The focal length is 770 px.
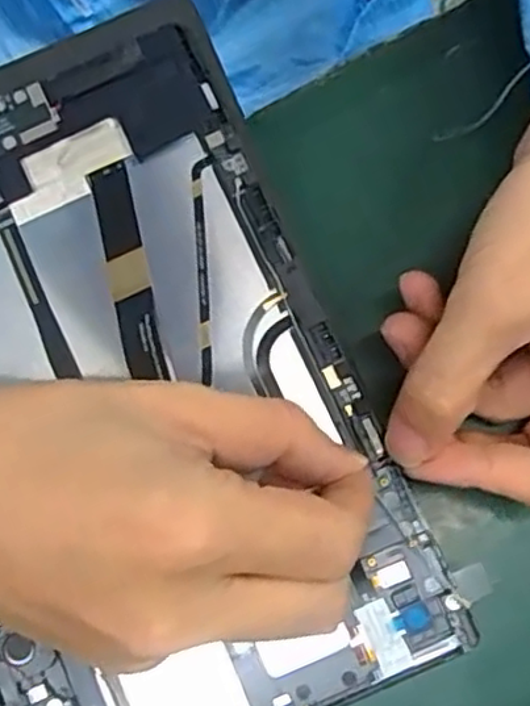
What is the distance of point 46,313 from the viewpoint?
271mm

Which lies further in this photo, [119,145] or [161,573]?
[119,145]

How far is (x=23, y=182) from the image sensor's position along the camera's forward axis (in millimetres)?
282

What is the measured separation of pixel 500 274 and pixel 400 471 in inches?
2.89

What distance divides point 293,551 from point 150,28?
0.671 ft

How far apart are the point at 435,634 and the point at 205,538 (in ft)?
0.343

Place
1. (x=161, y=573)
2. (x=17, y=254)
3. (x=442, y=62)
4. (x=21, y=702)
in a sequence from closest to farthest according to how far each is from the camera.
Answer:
(x=161, y=573)
(x=21, y=702)
(x=17, y=254)
(x=442, y=62)

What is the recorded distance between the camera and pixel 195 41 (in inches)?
11.54

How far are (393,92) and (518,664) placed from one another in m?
0.214

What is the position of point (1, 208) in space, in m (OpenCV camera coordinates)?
(-0.094, -0.051, 0.280)

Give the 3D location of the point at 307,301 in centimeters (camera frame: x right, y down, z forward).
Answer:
(1.4, -1.7, 26.5)

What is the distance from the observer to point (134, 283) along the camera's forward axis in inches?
10.70

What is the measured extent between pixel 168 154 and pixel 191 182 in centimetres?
1.3

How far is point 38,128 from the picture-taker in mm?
286

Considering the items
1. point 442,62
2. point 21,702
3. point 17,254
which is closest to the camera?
point 21,702

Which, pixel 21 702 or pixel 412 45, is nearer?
pixel 21 702

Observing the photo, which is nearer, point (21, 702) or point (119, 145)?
point (21, 702)

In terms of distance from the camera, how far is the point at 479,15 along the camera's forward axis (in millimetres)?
312

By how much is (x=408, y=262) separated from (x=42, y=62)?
15.3 cm

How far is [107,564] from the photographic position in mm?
172

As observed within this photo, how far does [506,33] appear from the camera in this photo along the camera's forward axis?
306mm

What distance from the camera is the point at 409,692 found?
25.7 cm

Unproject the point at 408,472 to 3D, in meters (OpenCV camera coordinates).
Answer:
(0.046, 0.039, 0.247)
